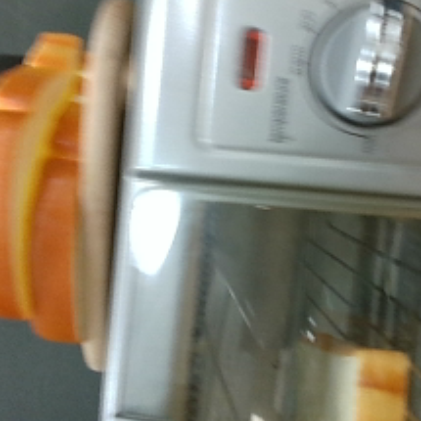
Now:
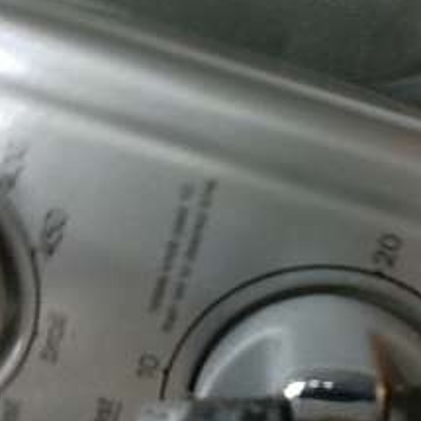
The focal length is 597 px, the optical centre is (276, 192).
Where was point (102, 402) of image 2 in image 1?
out of view
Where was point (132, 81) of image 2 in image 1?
out of view
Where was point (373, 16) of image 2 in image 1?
hidden
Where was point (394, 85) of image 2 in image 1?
out of view
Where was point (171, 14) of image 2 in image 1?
hidden
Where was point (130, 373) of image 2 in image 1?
out of view
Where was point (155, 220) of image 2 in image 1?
out of view
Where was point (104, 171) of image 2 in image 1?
out of view
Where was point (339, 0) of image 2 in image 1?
hidden
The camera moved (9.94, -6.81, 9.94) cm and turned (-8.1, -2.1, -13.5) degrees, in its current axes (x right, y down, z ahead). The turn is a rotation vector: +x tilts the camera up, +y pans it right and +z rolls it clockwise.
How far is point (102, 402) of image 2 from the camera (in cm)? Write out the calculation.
Match in image 1: out of view, so can't triangulate
Depth by eye ≈ 8.1 cm
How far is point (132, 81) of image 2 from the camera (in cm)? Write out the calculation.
Match in image 1: out of view, so can't triangulate
Depth by eye ≈ 7.2 cm
